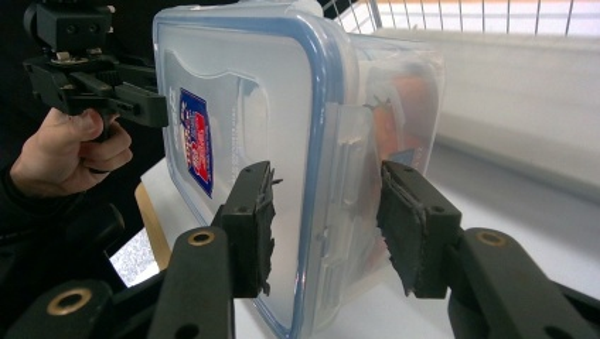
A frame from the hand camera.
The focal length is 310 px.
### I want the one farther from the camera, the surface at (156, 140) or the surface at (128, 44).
Seen from the camera, of the surface at (156, 140) and the surface at (128, 44) the further one is the surface at (156, 140).

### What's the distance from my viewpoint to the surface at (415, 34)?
The estimated depth of the surface at (415, 34) from the camera is 39.3 centimeters.

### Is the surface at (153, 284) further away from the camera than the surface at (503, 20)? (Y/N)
N.

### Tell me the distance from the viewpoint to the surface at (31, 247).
The camera is separated from the surface at (31, 247) by 35.6 centimeters.

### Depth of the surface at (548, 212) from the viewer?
Relative to the camera, the surface at (548, 212) sits at a depth of 20.7 centimeters.

